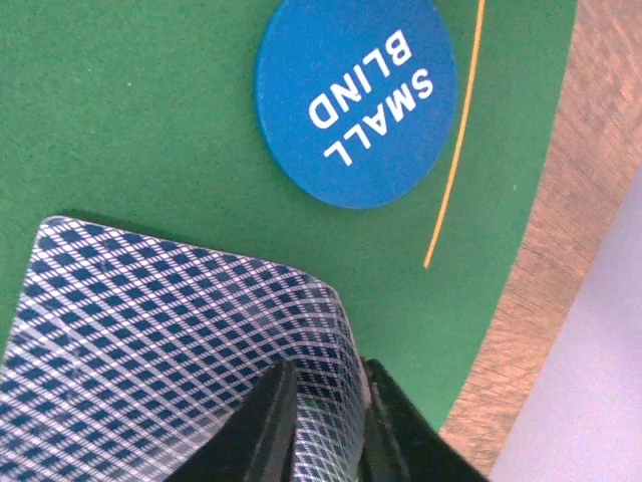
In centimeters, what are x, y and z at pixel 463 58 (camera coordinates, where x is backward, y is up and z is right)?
(-9.5, 4.5, 3.6)

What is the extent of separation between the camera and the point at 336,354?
0.300ft

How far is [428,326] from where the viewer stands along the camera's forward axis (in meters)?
0.115

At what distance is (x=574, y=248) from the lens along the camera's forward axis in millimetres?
142

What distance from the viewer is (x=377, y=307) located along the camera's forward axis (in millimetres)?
104

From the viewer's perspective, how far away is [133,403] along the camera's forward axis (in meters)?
0.076

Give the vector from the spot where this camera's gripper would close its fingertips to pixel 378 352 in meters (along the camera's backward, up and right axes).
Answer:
(-0.014, 0.003, 0.015)

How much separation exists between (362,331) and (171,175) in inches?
2.44

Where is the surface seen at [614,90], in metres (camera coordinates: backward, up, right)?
(-0.128, 0.050, 0.098)

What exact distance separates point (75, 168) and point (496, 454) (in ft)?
0.578

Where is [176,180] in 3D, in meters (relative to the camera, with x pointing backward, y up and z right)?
(-0.073, 0.011, -0.027)

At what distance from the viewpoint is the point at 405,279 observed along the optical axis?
106 mm

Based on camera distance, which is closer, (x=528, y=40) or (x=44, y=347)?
(x=44, y=347)

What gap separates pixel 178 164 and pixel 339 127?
0.033 meters

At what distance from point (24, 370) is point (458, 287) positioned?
10.5 centimetres

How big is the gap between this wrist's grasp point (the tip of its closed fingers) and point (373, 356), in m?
0.019

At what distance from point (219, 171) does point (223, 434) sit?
4.7cm

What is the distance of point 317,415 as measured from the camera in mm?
94

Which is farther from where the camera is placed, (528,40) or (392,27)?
(528,40)

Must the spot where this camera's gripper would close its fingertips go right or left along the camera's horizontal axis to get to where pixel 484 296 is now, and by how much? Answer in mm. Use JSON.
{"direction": "right", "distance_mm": 50}

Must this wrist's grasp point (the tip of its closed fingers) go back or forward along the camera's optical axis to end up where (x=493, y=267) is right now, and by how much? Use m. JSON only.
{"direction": "forward", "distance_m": 0.026}

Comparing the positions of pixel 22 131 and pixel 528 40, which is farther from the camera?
pixel 528 40

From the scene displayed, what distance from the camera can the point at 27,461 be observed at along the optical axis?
0.070 m

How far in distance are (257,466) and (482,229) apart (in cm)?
8.8

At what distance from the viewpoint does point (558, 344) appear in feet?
0.512
